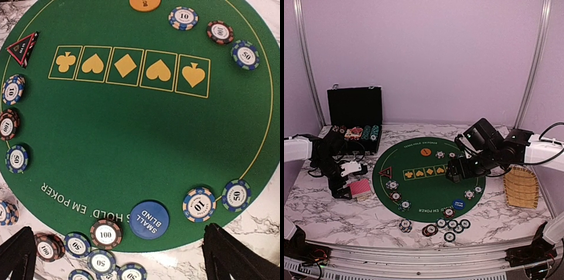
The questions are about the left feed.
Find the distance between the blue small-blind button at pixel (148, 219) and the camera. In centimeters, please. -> around 22.9 centimeters
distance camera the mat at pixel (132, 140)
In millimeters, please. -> around 244 millimeters
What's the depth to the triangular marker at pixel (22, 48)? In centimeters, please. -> around 26.4 centimeters
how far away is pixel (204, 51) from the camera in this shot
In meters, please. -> around 0.248 meters
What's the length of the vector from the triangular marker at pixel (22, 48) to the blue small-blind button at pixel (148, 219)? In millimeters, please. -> around 318 millimeters
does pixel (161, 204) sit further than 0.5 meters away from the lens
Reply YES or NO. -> NO
